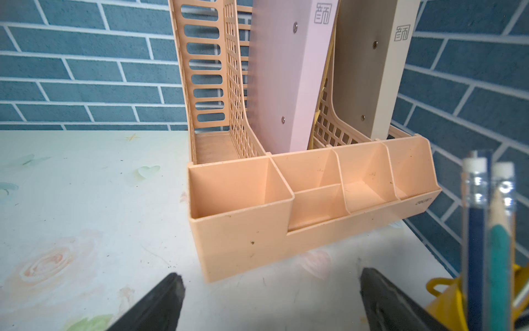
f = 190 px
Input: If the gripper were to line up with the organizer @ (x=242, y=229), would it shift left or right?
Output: left
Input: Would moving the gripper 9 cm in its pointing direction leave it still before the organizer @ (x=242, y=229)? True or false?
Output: false
